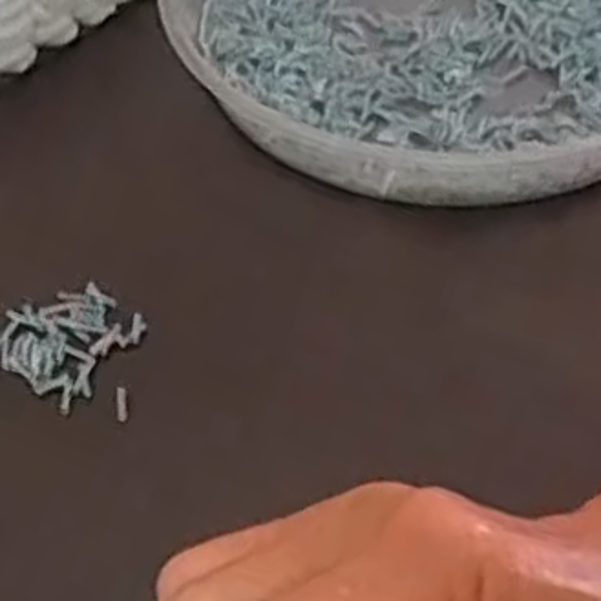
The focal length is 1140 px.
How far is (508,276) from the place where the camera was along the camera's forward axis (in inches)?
15.99

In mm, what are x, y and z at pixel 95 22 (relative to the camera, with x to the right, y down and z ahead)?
(-90, -122, 512)

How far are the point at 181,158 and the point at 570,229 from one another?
0.151m

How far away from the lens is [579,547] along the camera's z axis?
0.237 meters

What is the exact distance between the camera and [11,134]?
46.8 cm

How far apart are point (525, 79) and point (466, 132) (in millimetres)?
44

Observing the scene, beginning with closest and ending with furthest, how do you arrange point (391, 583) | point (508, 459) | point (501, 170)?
1. point (391, 583)
2. point (508, 459)
3. point (501, 170)

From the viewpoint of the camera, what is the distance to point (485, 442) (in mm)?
375

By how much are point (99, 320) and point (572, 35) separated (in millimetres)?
232

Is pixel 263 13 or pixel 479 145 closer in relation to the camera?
pixel 479 145

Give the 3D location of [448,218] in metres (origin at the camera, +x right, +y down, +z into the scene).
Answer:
(0.054, -0.030, 0.422)

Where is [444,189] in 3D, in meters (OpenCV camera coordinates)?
(0.052, -0.040, 0.419)

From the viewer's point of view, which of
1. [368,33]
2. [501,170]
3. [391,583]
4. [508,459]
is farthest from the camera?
[368,33]

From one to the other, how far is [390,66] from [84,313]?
169 millimetres

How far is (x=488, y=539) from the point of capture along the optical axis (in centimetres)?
21.9

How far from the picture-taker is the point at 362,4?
511mm

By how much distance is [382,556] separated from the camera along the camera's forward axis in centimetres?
21.3

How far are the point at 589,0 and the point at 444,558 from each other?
34.4cm

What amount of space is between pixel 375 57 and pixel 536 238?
115mm

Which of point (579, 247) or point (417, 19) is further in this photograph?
point (417, 19)

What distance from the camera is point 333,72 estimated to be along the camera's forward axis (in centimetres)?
47.2

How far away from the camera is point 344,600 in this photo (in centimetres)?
21.2

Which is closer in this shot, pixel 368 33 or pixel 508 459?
pixel 508 459
